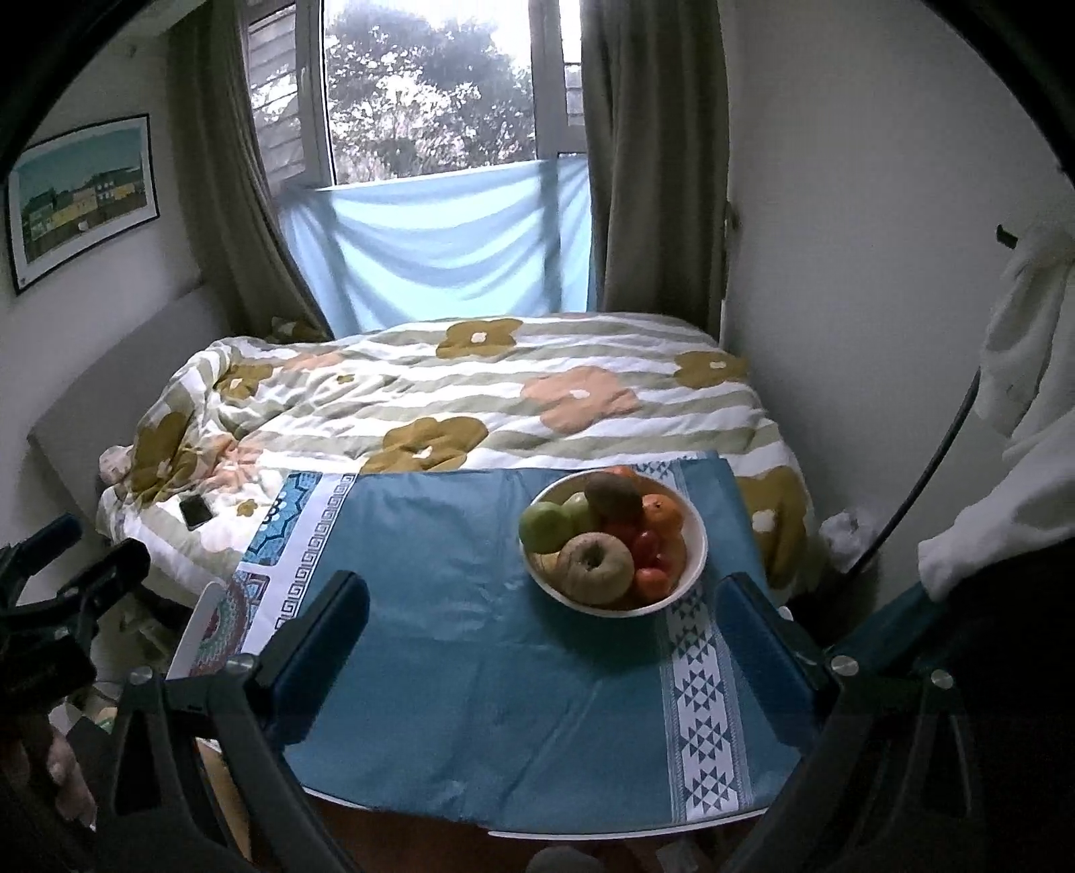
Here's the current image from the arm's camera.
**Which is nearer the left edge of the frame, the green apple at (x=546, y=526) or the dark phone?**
the dark phone

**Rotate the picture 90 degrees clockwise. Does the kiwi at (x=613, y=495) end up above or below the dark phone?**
below

